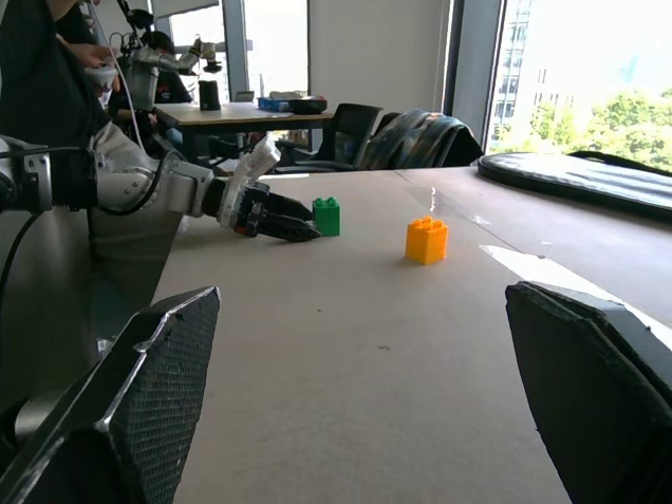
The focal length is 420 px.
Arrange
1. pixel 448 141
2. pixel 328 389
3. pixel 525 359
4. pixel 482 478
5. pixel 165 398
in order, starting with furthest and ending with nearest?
1. pixel 448 141
2. pixel 328 389
3. pixel 482 478
4. pixel 525 359
5. pixel 165 398

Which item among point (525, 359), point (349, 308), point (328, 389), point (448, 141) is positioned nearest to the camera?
point (525, 359)

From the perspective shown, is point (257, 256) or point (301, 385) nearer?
point (301, 385)

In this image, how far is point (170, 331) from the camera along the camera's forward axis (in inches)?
2.90

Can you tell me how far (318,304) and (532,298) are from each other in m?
0.270

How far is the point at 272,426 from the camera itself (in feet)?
0.773

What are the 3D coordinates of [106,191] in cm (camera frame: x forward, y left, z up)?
(43.8, 24.4, 6.4)

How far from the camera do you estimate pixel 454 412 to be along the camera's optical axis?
247mm

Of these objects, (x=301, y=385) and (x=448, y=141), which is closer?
(x=301, y=385)

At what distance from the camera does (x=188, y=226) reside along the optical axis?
52.7 cm

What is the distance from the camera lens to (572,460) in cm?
7.5

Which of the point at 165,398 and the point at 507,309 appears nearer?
the point at 165,398

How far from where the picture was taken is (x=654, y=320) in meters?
0.335

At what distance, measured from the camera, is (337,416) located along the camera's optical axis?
0.240 metres

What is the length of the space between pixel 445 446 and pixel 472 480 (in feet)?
0.073

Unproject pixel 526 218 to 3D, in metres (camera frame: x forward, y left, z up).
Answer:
(0.572, -0.259, 0.046)

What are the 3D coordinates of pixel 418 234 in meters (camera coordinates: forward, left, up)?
(0.428, -0.084, 0.018)

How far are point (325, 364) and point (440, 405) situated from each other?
7.7cm

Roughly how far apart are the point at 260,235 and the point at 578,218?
42.9 cm

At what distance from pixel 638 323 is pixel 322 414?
0.197m

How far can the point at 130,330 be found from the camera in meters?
0.071

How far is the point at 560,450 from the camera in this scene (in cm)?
7.8

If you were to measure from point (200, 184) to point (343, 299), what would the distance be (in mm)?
230
